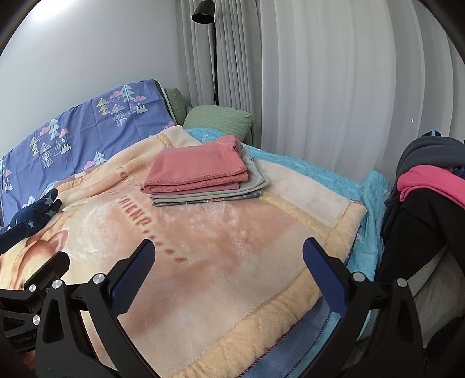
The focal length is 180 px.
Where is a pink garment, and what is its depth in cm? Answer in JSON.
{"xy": [215, 163], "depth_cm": 34.9}
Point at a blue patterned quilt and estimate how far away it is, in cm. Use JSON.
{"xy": [81, 138], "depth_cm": 82.1}
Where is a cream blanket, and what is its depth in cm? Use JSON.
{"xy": [228, 284], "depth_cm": 21.3}
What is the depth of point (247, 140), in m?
0.960
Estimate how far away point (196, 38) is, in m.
0.948
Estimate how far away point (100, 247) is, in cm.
25.5
